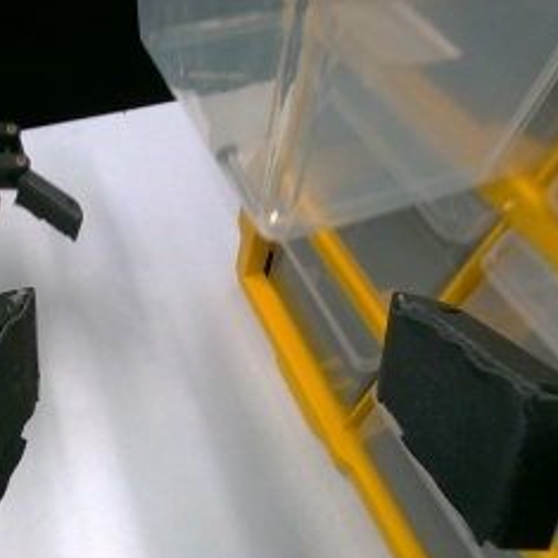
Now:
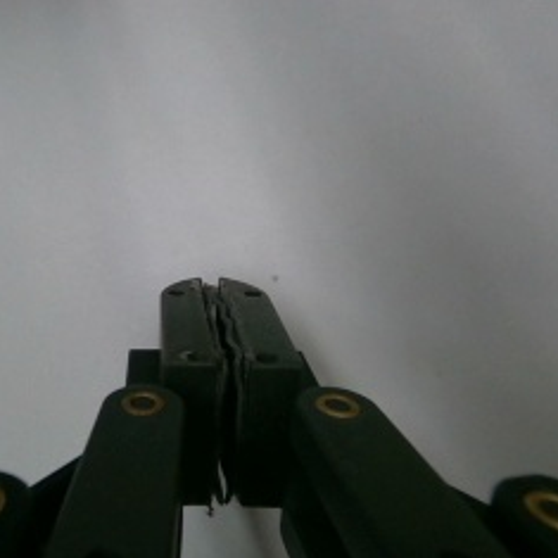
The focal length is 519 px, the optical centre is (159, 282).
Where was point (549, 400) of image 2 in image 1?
out of view
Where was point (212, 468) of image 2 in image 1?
on the gripper
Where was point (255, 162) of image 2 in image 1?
[121, 539]
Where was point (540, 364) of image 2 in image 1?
out of view
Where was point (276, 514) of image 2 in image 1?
out of view
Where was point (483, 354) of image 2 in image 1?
out of view
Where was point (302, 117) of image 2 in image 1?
[142, 516]
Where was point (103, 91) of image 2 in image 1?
[55, 492]
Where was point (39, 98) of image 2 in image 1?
[23, 493]
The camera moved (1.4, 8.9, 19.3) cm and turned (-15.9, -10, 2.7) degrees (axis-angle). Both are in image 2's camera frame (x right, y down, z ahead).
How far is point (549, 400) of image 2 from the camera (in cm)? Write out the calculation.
Match in image 1: out of view, so can't triangulate
Depth ≈ 9.7 cm
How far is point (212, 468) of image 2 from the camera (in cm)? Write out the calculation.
Match in image 1: it moves with the camera, so can't triangulate
Depth ≈ 7.5 cm
